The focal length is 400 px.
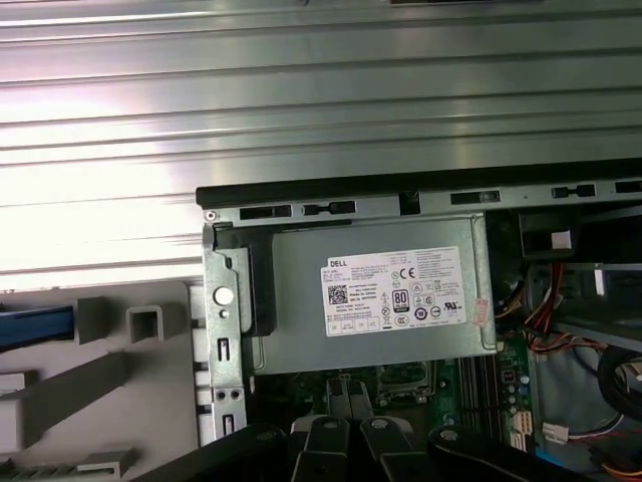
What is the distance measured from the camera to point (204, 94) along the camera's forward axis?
0.381 metres

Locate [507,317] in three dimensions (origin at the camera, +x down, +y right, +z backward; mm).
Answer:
(63, 163, -346)

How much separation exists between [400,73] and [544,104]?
0.479 feet

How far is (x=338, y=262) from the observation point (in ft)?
0.710

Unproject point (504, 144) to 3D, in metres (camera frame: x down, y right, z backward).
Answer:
(-0.100, 0.179, -0.386)

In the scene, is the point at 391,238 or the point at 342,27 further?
the point at 342,27

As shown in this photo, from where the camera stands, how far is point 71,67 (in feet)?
1.243

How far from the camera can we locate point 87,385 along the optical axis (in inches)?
11.80

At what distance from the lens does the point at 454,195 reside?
21.1cm

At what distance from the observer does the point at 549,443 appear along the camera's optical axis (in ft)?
1.182

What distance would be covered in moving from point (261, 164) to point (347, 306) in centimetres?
21.0

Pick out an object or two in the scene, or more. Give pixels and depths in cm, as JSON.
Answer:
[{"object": "disk", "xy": [35, 326], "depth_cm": 28.4}]

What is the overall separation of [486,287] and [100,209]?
0.342 meters

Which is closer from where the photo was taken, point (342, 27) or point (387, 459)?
point (387, 459)

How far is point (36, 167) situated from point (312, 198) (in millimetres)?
318

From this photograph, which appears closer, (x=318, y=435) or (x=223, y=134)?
(x=318, y=435)

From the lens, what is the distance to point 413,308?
21.7 cm

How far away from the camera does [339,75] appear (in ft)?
1.263
